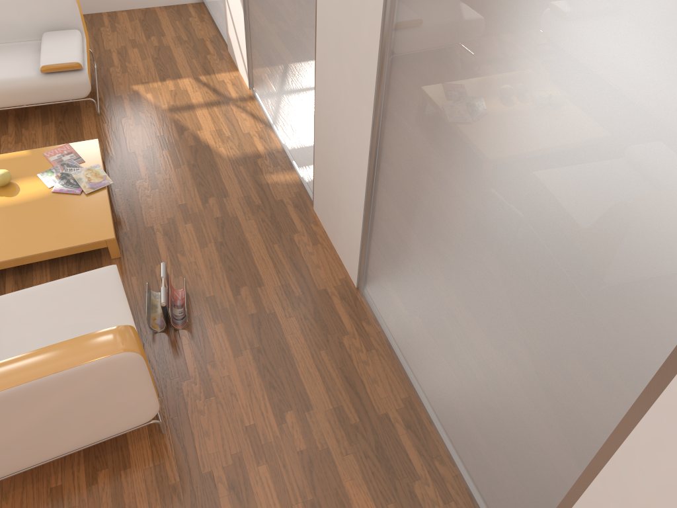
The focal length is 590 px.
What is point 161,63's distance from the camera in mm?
4910

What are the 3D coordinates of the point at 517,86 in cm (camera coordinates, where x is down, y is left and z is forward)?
(-44, -47, 154)

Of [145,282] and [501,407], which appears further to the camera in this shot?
[145,282]

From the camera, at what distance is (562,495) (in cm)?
178

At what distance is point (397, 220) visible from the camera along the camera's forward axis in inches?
98.2

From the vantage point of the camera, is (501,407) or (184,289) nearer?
(501,407)

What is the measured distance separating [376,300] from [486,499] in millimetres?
1073

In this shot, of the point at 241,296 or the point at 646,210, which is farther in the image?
the point at 241,296

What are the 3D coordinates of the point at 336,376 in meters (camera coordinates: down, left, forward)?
(0.58, 0.01, 2.79)

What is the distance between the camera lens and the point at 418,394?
270 centimetres

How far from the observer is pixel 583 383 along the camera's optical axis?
1564mm

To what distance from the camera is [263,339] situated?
2920 millimetres

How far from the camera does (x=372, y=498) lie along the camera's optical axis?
7.80ft

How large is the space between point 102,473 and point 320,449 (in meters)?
0.90

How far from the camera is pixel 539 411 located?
5.90ft

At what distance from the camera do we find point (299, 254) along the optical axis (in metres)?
3.36

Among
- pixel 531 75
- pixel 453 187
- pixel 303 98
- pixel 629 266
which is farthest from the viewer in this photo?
pixel 303 98

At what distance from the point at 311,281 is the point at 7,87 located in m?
2.54

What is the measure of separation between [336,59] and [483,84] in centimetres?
117

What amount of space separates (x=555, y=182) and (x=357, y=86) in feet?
4.14

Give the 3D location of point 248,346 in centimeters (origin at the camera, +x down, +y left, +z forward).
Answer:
(46, 44, 289)

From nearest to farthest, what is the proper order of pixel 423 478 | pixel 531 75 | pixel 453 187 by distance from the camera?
pixel 531 75 < pixel 453 187 < pixel 423 478

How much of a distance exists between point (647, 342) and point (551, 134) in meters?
0.54
